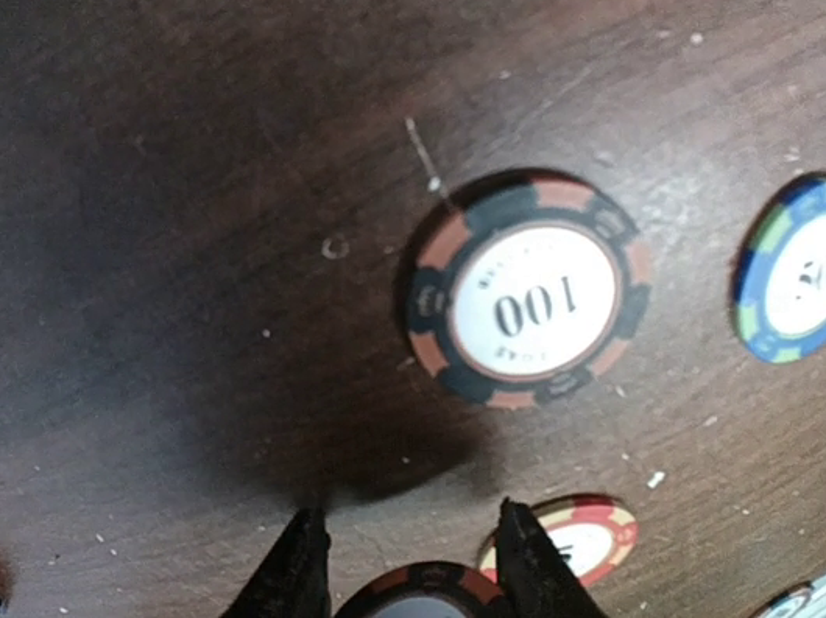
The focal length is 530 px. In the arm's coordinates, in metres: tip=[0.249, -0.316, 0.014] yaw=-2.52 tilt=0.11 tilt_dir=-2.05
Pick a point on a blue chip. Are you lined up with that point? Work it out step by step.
Blue chip: pixel (806, 259)
Going straight down, the gripper lands at: (411, 531)
Offset right in the image ≈ 0.076 m
Offset up in the image ≈ 0.053 m
Image right, in the arm's axes = (cos(yaw), sin(yaw)) = (cos(-2.52), sin(-2.52)) = (-0.813, -0.582)
Image up, in the arm's axes = (-sin(yaw), cos(yaw)) = (0.582, -0.813)
Move = offset right × image right + offset up × image up = 0.076 × (-0.813, -0.582) + 0.053 × (0.582, -0.813) = (-0.031, -0.087) m
Target = tip + move = (0.249, -0.316) + (-0.031, -0.087) = (0.218, -0.403) m
Length of the move = √((-0.031)² + (-0.087)²) = 0.092 m
Lined up (within 0.02 m)? 0.092 ≥ 0.02, so no
